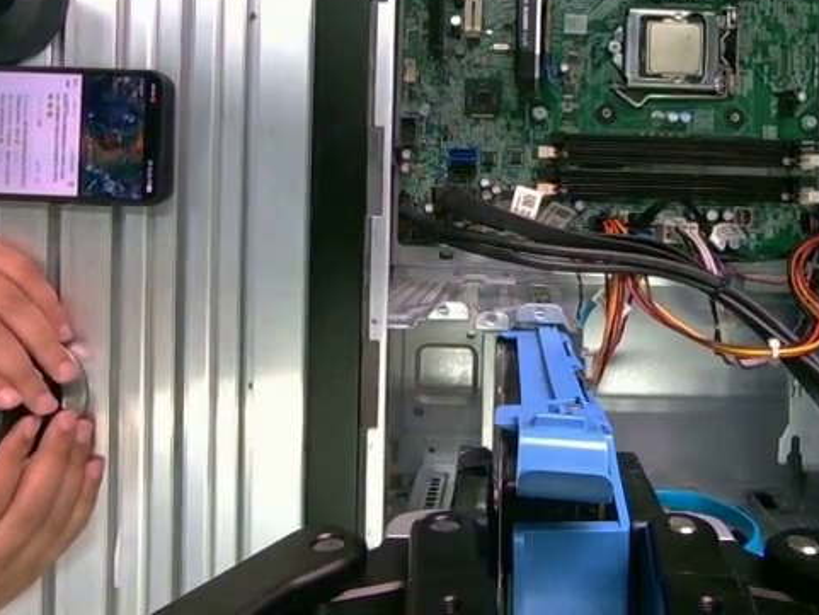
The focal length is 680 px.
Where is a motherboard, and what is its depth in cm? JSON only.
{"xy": [612, 26], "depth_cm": 38.8}
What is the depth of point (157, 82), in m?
0.39
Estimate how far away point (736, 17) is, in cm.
38.6
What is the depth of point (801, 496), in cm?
40.5
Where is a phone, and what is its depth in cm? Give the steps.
Pixel: (55, 133)
Edge pixels: (65, 201), (69, 68)
Span in the image = √((69 - 65)² + (201 - 68)²) = 133 px
Physical span ≈ 7.8 cm
Depth = focal length × physical span / span in the image = 680 × 7.8 / 133 = 39.9 cm
